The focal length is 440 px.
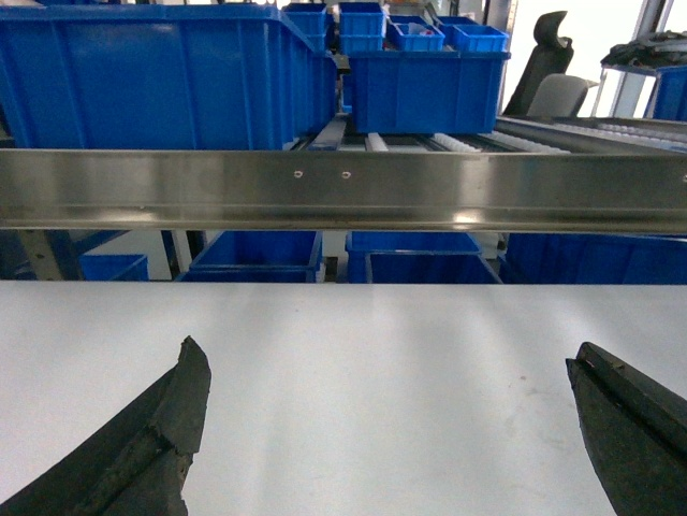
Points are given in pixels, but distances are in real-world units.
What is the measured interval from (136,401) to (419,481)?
12.76 inches

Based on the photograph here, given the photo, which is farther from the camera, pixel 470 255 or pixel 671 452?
pixel 470 255

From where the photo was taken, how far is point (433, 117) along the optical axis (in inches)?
38.27

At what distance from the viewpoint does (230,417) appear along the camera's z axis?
0.401 m

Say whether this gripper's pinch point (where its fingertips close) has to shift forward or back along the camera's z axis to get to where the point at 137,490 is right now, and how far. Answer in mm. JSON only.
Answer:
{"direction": "back", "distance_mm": 30}

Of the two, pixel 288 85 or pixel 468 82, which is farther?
pixel 468 82

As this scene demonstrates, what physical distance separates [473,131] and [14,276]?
0.962 metres

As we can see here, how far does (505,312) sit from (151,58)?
1.686 ft

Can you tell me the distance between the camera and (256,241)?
1586 millimetres

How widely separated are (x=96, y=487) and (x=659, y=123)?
1516mm

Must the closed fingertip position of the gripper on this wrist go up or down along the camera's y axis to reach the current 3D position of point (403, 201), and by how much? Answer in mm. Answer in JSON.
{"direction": "up", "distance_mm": 106}

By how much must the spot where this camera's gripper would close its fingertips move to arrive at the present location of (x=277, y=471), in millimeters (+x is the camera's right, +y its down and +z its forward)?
(-72, 145, 255)

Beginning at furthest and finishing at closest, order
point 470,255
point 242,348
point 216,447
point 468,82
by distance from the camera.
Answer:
point 470,255, point 468,82, point 242,348, point 216,447

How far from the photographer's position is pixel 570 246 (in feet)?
2.936

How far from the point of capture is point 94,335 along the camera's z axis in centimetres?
50.4

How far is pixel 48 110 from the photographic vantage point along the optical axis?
0.504 metres

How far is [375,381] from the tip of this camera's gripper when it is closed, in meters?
0.358

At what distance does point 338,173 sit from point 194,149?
0.559 feet

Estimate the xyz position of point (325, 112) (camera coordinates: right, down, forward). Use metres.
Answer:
(-0.065, -0.359, 0.997)

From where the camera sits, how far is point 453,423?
400 millimetres

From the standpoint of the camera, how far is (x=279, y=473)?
35.4 centimetres

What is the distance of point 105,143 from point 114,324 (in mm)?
220

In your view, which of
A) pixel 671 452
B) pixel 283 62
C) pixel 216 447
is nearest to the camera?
pixel 671 452

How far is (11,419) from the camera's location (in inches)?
15.73

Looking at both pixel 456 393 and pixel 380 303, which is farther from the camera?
pixel 380 303

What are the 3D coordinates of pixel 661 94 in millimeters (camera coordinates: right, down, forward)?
(917, -519, 1280)

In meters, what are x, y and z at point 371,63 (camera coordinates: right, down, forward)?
(0.038, -0.434, 0.916)
